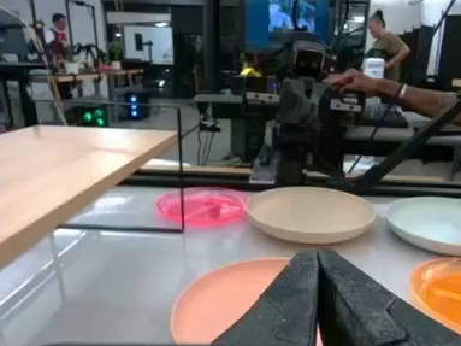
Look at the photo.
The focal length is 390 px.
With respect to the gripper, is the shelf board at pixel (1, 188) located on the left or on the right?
Left

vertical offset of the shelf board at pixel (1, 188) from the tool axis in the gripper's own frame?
Down 3.6 cm

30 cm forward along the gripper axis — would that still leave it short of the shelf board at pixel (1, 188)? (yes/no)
No

